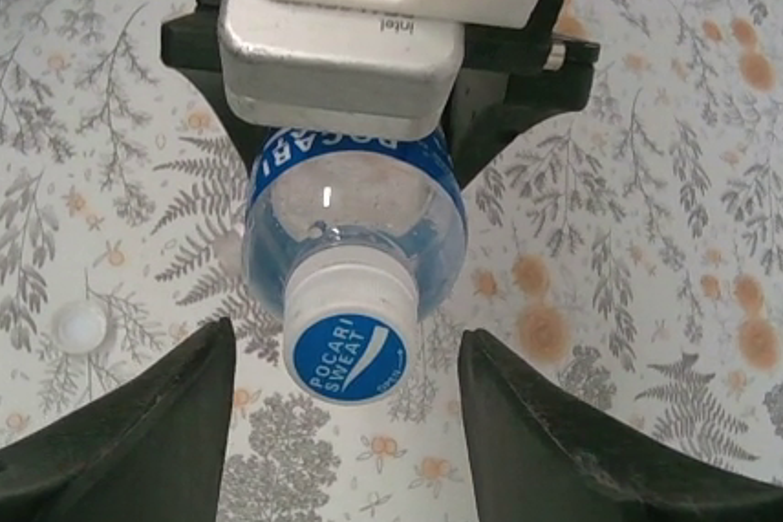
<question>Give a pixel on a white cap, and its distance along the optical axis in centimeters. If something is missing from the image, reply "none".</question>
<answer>x=352, y=337, 15.4 cm</answer>
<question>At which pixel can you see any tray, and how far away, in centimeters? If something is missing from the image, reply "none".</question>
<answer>none</answer>
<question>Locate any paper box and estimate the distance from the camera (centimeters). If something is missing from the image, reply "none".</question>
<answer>none</answer>
